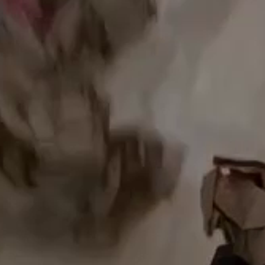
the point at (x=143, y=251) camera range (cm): 15
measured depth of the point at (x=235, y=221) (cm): 10
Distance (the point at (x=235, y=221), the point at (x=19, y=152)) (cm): 6
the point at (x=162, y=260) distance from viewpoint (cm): 15
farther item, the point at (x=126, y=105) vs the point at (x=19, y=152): point at (x=126, y=105)
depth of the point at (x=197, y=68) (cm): 17
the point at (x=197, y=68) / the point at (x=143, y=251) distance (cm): 6
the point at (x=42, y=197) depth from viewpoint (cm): 13
